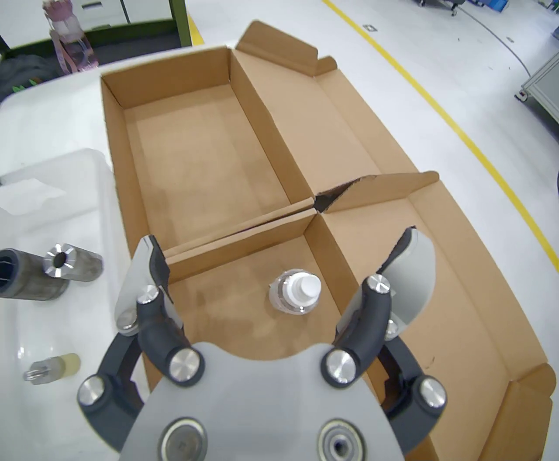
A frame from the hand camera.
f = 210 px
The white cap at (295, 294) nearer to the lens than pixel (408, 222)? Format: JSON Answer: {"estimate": true}
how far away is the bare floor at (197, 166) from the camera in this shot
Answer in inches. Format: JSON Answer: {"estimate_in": 12.9}
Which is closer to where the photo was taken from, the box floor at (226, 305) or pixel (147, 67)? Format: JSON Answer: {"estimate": "box floor at (226, 305)"}
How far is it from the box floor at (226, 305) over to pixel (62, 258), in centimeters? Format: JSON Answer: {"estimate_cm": 19.4}
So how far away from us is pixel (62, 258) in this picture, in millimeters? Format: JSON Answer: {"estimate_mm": 224}
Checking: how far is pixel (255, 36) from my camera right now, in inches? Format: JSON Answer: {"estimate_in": 13.5}
